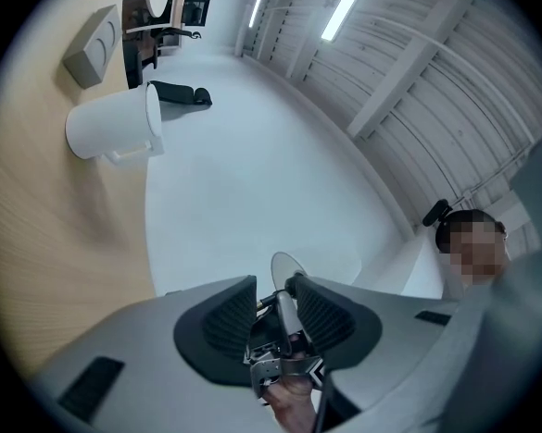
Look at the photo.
Q1. What distance separates the point at 308,196 from the camera in meters?
A1. 0.991

Q2. depth of the point at 246,192
(in meters)
A2. 0.857

Q3. Is the point at 320,153 more distant from the camera than 3 meters?
A3. nope

Q4. how far away is the point at 268,211 from the point at 266,257
(in meters)
A4. 0.275

Q5. How far does the camera sit from the point at 240,105 in meters?
A5. 1.312

Q6. Judging by depth only, is the point at 266,257 nearer to the viewer than the point at 268,211?
A6. yep

Q7. Between the point at 240,105 and the point at 255,228, how far is it in meters?
A7. 1.451

Q8. From the camera's point of view, is the point at 255,228 more than 1 meter away?
A8. nope

